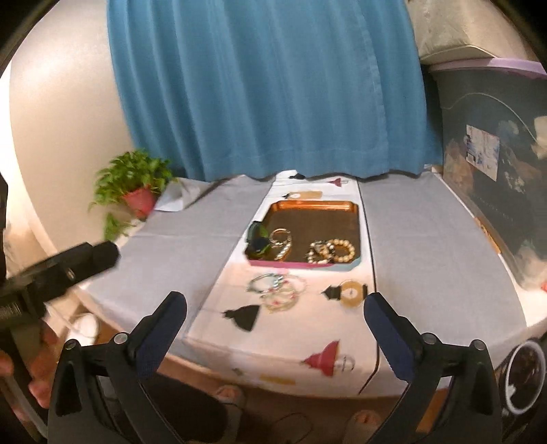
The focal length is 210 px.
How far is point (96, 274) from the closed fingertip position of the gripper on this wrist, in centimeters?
11.4

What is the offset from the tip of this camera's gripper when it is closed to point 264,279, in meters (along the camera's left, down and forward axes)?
(0.019, 0.060, 0.280)

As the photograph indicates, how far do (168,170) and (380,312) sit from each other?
84.5 centimetres

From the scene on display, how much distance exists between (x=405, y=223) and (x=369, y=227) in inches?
4.03

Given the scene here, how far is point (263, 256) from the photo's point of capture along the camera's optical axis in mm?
467

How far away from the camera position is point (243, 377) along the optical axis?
0.36 m

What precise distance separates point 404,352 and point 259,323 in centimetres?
29.7

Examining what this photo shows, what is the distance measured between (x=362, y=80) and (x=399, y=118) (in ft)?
0.60

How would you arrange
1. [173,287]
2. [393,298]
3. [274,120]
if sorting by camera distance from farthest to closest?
[274,120]
[173,287]
[393,298]

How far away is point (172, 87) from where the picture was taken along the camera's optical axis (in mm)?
637

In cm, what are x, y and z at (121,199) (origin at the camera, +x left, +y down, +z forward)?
(64.5, -13.4, 71.7)

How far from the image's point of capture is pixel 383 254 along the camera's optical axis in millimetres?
396

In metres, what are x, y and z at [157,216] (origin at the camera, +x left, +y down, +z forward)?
(0.495, -0.062, 0.794)

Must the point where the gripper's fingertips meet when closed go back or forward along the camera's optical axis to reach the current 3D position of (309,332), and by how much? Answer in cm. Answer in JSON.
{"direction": "forward", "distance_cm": 16.8}

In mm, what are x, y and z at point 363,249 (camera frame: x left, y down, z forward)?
(-190, 40, 420)

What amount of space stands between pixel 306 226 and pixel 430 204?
0.38 meters

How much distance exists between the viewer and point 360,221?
1.645 ft

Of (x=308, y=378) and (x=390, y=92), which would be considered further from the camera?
(x=390, y=92)

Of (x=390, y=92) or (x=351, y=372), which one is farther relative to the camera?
(x=390, y=92)

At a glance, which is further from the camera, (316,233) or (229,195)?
(229,195)

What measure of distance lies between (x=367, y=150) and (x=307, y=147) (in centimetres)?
20.4

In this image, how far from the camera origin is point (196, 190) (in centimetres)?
81.6

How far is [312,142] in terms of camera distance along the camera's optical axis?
2.177 feet

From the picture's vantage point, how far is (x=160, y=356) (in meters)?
0.07

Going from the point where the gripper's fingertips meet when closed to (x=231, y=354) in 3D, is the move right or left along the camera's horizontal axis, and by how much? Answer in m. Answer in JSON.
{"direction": "left", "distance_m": 0.070}

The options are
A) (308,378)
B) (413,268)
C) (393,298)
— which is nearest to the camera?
(308,378)

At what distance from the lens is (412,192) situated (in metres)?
0.57
